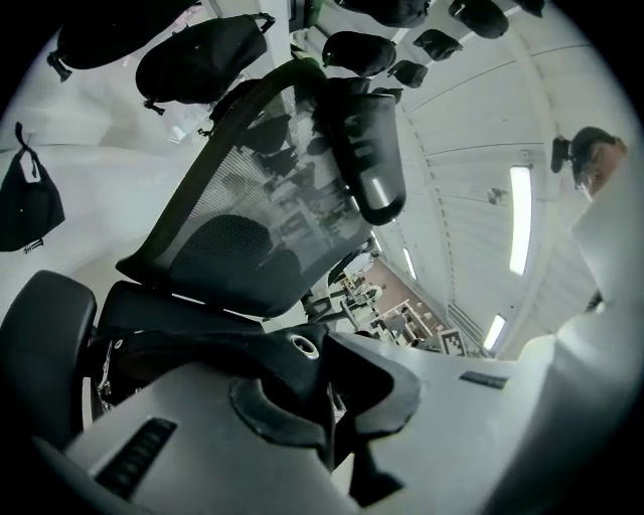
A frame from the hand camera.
Operator: What's the range from the camera to point [328, 209] (centimetres)? Round it.
Robot: 38 centimetres
Operator: Check whether the distance from the camera to point [198, 324] is below 20 centimetres.
Robot: no
Operator: distance camera point [277, 268]
Measure in centimetres. Round it.
Robot: 39 centimetres
Operator: Say how far point [198, 324] is from point [232, 152]. Measure in centimetres. Round it.
Robot: 39 centimetres
